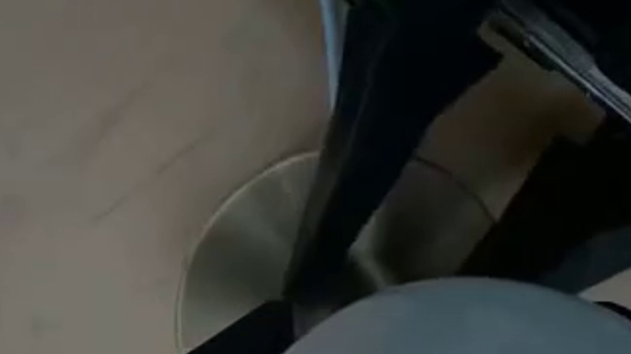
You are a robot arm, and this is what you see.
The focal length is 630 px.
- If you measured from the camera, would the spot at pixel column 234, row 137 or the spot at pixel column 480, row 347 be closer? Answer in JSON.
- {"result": "spot at pixel column 480, row 347"}
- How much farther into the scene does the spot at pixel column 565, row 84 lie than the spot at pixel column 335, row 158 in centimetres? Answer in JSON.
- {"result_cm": 5.5}
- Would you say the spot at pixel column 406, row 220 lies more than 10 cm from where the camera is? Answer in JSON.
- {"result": true}
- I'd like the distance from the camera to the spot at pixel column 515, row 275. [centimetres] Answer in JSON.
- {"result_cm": 15.1}
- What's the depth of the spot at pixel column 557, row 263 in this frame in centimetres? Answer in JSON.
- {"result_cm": 14.4}
